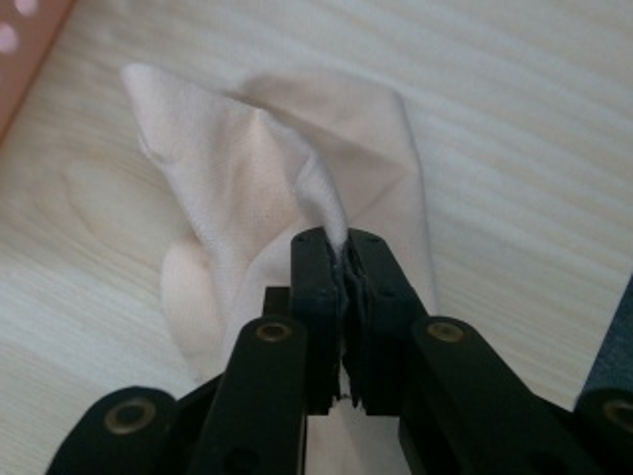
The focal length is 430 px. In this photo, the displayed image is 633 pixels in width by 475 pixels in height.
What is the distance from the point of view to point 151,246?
161 mm

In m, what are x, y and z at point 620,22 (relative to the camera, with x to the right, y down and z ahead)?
(0.118, -0.084, 0.172)

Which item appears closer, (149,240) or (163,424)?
(163,424)

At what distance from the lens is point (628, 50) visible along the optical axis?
172 mm

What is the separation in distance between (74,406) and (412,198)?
0.491 feet

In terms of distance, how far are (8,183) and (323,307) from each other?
14.9 cm

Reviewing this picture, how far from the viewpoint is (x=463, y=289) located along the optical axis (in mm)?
166

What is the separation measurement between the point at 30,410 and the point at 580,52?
25.2 centimetres

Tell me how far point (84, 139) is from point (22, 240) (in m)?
0.045

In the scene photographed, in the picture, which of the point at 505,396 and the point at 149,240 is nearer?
the point at 505,396

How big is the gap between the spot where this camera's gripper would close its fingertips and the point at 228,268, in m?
0.057

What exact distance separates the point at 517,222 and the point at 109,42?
0.173m

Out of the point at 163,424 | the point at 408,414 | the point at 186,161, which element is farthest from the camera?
the point at 186,161

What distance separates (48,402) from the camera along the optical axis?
156 mm

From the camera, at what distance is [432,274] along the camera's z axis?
0.535 feet

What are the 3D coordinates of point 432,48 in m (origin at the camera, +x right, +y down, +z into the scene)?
(0.045, -0.074, 0.170)

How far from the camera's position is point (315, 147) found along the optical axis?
0.498ft

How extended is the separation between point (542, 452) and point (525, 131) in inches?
5.82

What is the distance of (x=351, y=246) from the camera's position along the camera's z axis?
11.0 centimetres

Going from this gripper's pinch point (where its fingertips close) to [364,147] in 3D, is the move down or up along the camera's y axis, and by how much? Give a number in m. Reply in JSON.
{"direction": "up", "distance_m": 0.041}

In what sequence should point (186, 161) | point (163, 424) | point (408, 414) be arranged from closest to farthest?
point (163, 424) < point (408, 414) < point (186, 161)

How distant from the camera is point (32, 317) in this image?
6.21 inches

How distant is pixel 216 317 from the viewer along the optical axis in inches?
6.27

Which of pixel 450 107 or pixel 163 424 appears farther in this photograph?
pixel 450 107

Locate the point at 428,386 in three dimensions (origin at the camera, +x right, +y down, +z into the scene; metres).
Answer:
(0.016, 0.022, 0.064)

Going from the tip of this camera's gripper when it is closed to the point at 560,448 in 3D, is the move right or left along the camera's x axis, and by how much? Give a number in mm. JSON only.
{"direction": "right", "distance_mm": 24}

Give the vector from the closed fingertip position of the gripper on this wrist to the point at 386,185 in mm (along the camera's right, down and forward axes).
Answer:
(23, -26, 52)
